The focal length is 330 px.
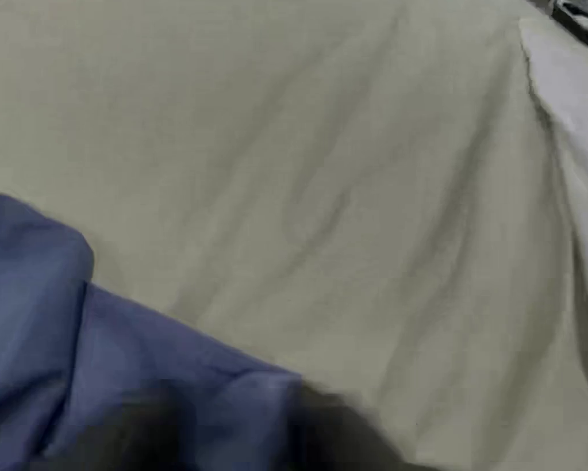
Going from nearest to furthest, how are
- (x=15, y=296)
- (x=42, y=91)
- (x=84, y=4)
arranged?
(x=15, y=296) → (x=42, y=91) → (x=84, y=4)

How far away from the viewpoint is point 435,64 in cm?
21.3

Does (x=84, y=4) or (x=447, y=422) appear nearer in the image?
(x=447, y=422)

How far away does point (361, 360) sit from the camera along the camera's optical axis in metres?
0.115

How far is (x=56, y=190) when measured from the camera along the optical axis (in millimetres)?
139

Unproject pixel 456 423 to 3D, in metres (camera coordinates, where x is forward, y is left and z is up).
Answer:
(0.105, -0.066, -0.070)

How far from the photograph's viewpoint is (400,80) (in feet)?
0.645

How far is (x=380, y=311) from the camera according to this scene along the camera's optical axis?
0.125m

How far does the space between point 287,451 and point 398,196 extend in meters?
0.117

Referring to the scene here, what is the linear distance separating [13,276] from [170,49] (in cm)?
19.0

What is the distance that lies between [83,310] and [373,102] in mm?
183

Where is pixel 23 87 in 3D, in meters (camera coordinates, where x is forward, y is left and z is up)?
(0.179, 0.208, 0.122)

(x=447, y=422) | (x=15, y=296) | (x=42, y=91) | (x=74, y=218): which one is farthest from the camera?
(x=42, y=91)

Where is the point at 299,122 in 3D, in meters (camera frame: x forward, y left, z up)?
(0.168, -0.004, 0.060)

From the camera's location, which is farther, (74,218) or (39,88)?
(39,88)

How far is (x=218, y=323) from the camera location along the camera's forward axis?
0.385 feet

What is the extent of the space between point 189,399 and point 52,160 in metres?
0.154

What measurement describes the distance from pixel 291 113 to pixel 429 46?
0.502ft

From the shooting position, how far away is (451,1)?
0.300m

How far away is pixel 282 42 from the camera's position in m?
0.208

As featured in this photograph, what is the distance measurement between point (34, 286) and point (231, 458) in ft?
0.278

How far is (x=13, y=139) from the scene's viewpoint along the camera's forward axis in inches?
6.05

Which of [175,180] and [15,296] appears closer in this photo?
[15,296]
